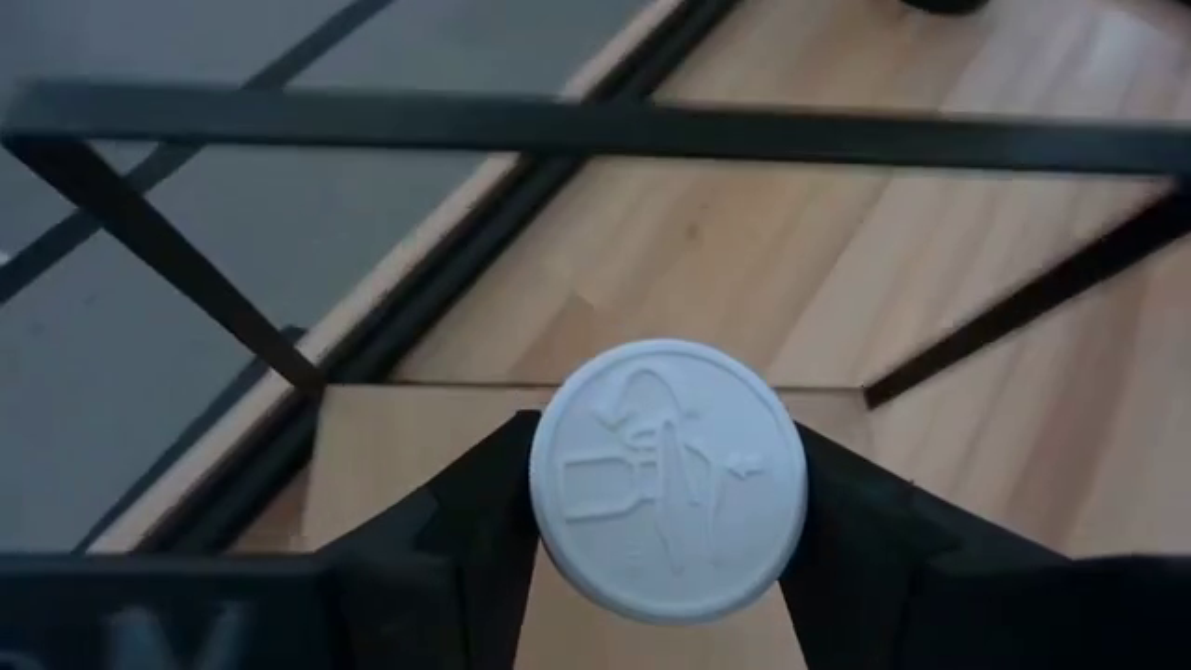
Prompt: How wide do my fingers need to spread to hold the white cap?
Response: About 3.8 cm.

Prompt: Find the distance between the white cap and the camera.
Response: About 8.3 cm.

